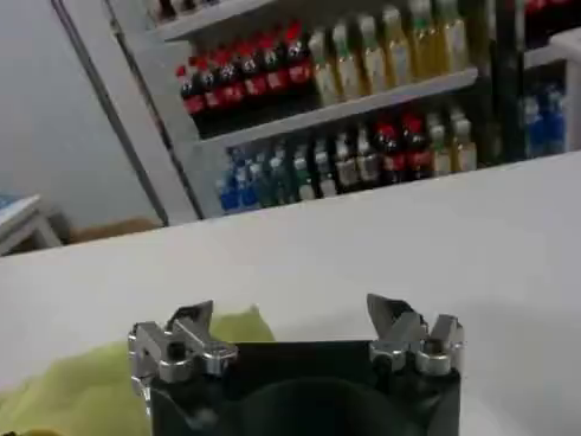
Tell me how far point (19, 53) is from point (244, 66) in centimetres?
139.0

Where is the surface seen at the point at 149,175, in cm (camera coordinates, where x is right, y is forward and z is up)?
(-76.2, 210.3, 22.6)

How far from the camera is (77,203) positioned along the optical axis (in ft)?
7.44

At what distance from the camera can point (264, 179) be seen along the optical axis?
1319 millimetres

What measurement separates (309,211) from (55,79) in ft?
6.36

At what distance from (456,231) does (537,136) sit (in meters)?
0.92

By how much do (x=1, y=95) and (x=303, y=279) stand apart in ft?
7.53

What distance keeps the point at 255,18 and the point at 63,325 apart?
123.0 cm

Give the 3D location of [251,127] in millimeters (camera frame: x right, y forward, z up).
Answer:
(-123, 1234, 283)

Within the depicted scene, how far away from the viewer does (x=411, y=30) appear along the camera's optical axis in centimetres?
107.4

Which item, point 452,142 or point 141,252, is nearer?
point 141,252

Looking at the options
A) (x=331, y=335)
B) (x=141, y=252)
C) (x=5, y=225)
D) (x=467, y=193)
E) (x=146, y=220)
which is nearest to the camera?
(x=331, y=335)

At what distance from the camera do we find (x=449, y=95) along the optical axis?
49.90 inches

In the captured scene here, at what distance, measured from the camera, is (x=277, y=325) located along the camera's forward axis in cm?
35.0

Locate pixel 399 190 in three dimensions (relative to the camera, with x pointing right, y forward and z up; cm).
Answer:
(13.3, 48.5, 3.4)

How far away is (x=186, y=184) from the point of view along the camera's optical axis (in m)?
1.29

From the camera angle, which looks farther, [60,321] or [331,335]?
[60,321]

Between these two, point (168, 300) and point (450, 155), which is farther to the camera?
point (450, 155)

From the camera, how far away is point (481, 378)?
0.826 feet

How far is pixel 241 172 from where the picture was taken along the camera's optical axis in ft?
4.51

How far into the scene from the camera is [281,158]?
4.351ft

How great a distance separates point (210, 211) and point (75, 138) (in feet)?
3.77

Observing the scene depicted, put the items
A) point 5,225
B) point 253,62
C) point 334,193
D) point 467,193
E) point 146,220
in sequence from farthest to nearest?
point 146,220, point 334,193, point 253,62, point 5,225, point 467,193
